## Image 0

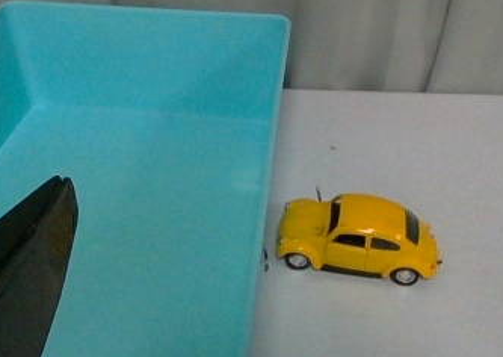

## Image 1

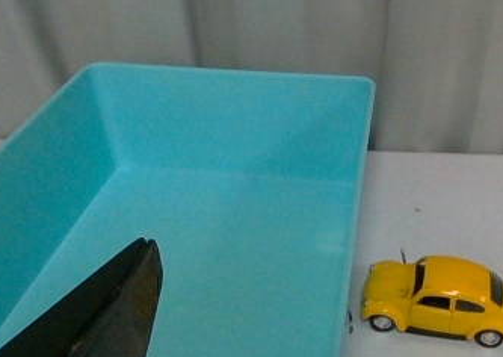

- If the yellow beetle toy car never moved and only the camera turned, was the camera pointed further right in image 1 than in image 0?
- no
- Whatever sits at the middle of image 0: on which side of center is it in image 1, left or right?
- right
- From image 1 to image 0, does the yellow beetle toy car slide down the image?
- no
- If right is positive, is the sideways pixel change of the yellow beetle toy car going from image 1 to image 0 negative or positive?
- negative
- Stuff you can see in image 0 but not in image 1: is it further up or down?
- down
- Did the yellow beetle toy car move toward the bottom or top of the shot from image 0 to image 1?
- bottom
